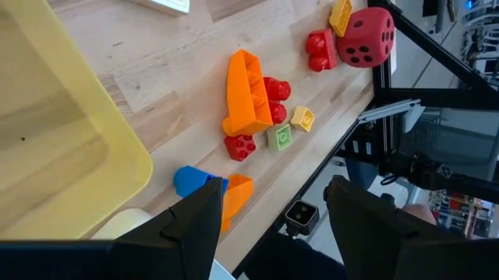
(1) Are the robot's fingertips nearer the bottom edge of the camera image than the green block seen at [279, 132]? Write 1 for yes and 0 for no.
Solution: 1
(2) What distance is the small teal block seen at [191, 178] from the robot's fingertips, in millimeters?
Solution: 161 mm
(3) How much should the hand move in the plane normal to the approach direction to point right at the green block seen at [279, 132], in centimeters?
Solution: right: 3.0 cm, down: 5.9 cm
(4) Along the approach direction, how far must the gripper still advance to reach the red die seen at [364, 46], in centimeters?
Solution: 38.9 cm
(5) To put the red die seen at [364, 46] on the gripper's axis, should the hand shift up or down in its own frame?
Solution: up
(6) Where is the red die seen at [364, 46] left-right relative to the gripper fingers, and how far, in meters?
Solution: right: 0.192 m
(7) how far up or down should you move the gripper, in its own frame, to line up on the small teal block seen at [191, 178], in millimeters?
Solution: down: 65 mm
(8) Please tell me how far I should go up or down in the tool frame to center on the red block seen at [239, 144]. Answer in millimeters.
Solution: down: 55 mm
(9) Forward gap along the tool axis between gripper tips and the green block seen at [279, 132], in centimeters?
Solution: 26.1 cm
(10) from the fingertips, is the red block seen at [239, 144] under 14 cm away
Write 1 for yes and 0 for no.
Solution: 0
